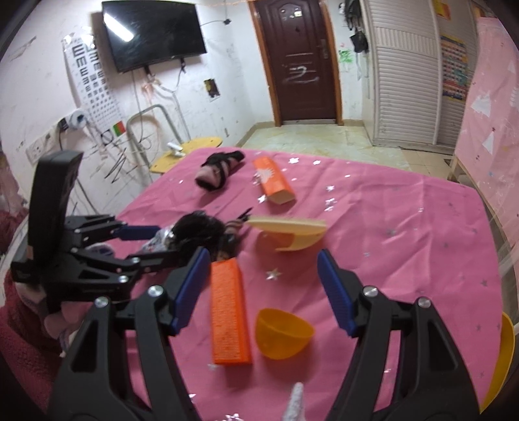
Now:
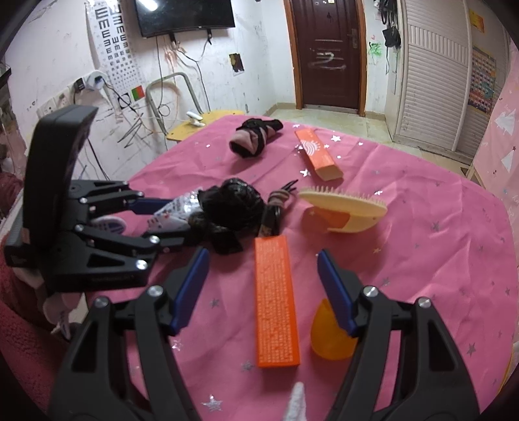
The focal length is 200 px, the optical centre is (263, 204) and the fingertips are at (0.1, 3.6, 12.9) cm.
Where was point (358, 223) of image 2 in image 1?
[302, 241]
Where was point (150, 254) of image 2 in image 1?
[132, 271]
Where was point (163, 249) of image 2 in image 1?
[144, 268]
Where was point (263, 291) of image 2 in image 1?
[216, 304]
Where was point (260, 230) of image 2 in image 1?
[219, 255]
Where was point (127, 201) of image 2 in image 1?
[114, 231]
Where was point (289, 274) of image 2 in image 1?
[239, 289]
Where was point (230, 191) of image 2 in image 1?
[195, 223]
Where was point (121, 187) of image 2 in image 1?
[109, 219]
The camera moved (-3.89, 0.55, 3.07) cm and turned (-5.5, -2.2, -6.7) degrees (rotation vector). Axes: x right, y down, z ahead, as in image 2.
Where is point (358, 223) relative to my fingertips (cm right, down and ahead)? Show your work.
Match in image 1: (302, 241)
Lens distortion: too large to triangulate
Estimated depth: about 14.9 cm
Right of the camera: about 7.7 cm
Down from the camera: about 1.5 cm
From the fingertips = (right, down, depth) - fingertips = (7.7, 1.5, 14.9) - (0.1, 3.6, 12.9) = (7.6, -2.1, 2.0) cm
Would the fingertips close on that exact spot? no
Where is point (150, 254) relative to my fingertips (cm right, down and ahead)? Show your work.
Match in image 1: (132, 271)
Lens distortion: too large to triangulate
Estimated depth: about 12.2 cm
Right of the camera: about -8.0 cm
Down from the camera: about 3.5 cm
From the fingertips = (right, down, depth) - fingertips = (-8.0, 3.5, 12.2) - (0.1, 3.6, 12.9) = (-8.1, -0.1, -0.7) cm
Would the fingertips close on that exact spot? no
